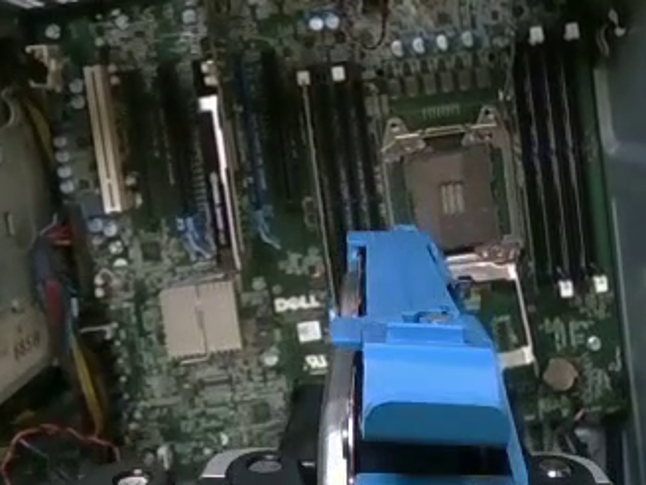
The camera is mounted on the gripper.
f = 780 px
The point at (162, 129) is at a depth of 464 mm.
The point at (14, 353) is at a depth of 409 mm.
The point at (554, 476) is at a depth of 113 mm.
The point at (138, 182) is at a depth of 467 mm.
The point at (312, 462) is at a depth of 116 mm.
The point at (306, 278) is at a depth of 475 mm.
